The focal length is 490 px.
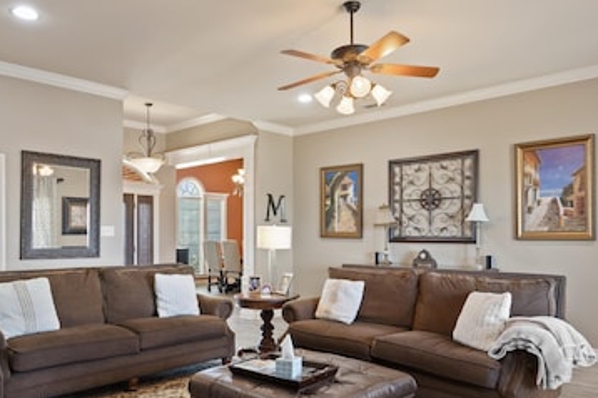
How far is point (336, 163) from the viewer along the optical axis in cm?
715

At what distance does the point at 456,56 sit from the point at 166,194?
5867 millimetres

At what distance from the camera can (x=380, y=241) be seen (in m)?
6.61

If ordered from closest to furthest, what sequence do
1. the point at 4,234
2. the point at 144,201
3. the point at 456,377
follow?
1. the point at 456,377
2. the point at 4,234
3. the point at 144,201

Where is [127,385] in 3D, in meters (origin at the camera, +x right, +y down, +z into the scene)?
(-1.38, 1.50, 3.80)

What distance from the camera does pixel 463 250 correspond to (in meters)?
5.79

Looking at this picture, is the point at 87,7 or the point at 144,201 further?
the point at 144,201

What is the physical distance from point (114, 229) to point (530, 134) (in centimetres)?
470

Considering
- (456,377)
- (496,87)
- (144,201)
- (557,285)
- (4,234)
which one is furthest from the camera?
(144,201)

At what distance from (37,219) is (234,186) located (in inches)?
258

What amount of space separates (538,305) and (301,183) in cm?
443

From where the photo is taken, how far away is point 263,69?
499cm

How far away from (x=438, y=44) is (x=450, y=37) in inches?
6.2

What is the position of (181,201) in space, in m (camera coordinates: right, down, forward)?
(-2.64, 0.08, 10.88)

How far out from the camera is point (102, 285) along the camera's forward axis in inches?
172

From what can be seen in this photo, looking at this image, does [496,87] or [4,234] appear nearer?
[4,234]

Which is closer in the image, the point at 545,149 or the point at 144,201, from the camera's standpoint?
the point at 545,149

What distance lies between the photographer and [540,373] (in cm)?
290

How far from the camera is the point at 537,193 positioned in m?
5.29

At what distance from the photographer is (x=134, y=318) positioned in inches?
170

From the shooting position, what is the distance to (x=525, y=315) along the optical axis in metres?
3.61

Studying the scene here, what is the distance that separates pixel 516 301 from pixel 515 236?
6.30ft

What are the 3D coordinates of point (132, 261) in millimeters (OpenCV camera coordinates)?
(-3020, 1152, 8744)
